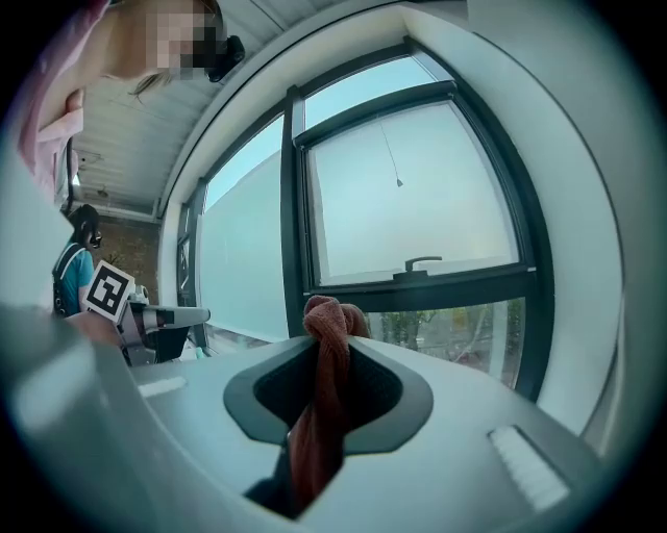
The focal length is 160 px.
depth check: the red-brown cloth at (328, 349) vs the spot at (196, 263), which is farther spot at (196, 263)
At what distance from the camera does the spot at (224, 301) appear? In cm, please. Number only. 118.5
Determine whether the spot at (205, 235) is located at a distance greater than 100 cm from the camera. yep
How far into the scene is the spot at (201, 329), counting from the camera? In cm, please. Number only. 146.1
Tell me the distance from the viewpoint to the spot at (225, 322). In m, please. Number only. 1.184
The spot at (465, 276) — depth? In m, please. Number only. 0.395
